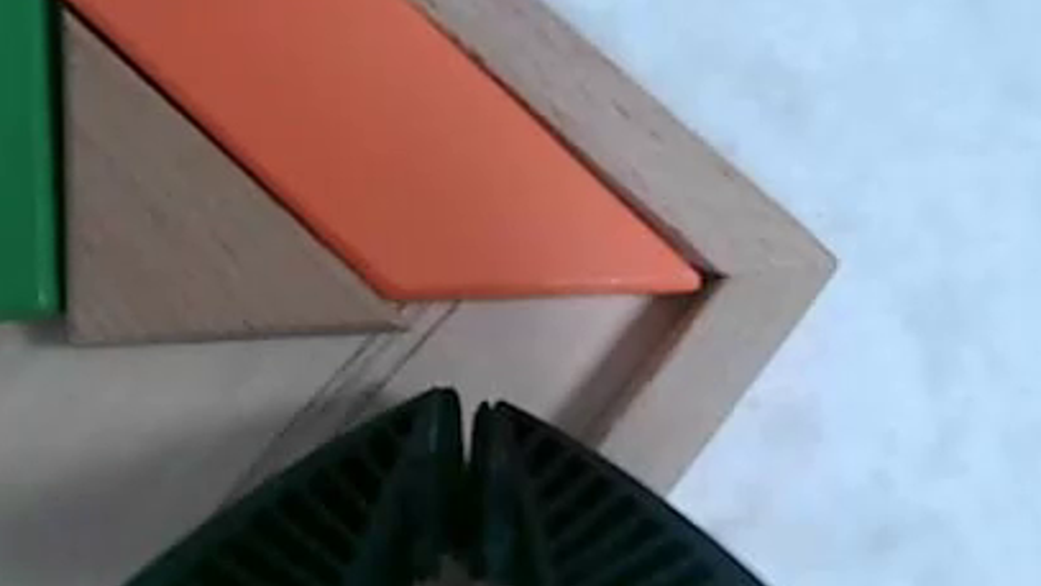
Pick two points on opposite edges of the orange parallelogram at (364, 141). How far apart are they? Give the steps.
Actual size ≈ 2.4 cm
Opposite edges: (297, 213), (454, 47)
Size in the image = √((454 − 297)² + (213 − 47)²) = 228 px
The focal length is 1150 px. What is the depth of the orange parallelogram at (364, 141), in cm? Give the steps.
Distance = focal length × actual size ÷ size in the image = 1150 × 2.4 ÷ 228 = 12.1 cm
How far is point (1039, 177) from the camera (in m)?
0.14
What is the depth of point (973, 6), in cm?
13.8
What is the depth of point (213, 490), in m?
0.12
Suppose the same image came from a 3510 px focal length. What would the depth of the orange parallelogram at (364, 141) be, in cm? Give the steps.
Distance = focal length × actual size ÷ size in the image = 3510 × 2.4 ÷ 228 = 36.9 cm
